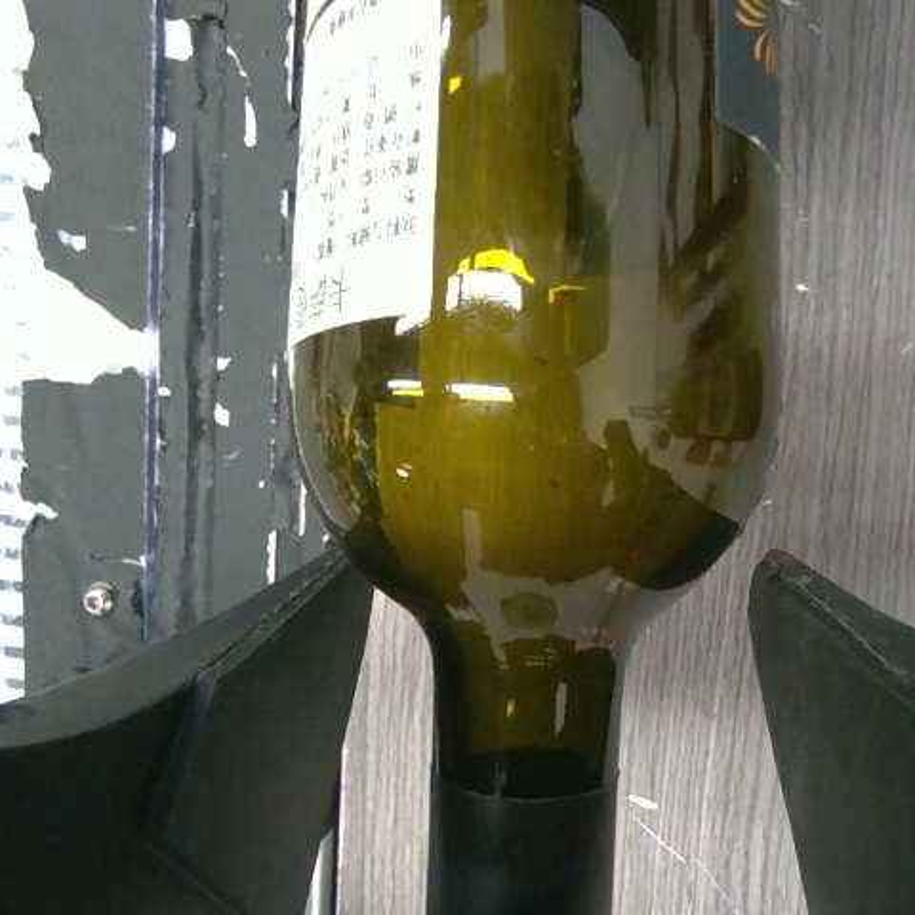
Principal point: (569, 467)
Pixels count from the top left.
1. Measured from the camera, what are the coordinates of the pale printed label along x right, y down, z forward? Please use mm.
[-25, -45, 103]
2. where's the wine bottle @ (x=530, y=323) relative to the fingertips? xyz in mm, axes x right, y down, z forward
[-1, -35, -55]
